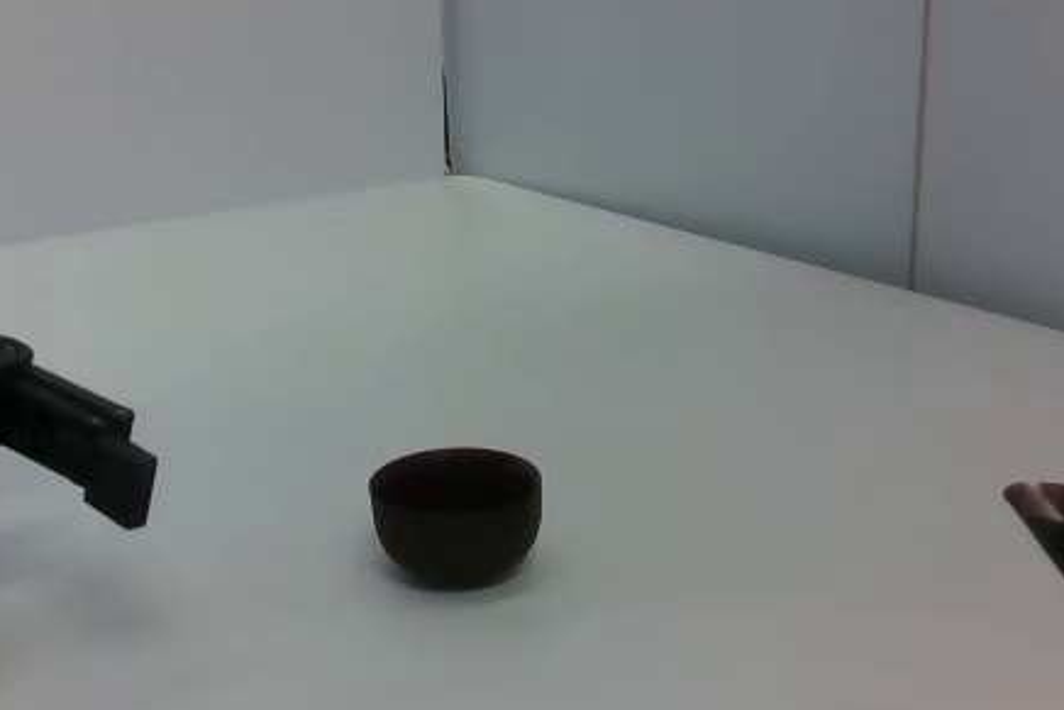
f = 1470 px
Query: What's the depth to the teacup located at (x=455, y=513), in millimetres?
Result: Approx. 414 mm.
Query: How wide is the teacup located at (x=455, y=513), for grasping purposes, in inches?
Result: Approx. 1.9 in.
